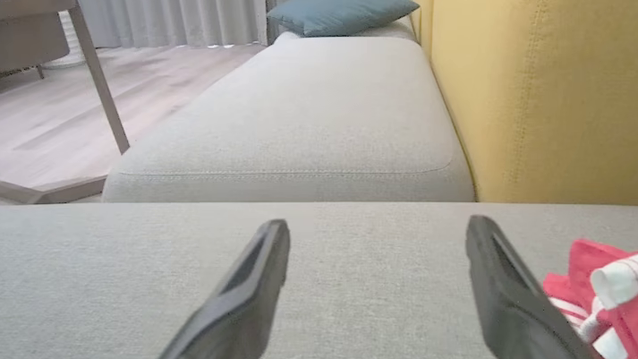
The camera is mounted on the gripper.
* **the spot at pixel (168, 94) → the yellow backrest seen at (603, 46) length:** 2.293m
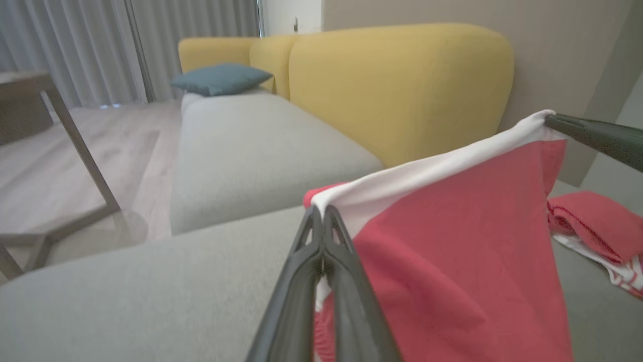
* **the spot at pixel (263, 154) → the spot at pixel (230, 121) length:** 0.353m
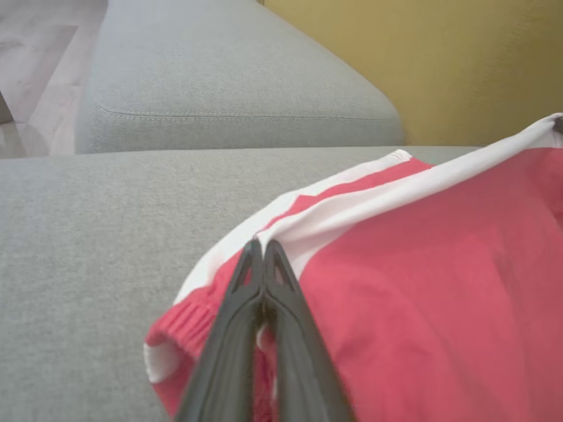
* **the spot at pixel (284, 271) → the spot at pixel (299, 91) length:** 0.442m
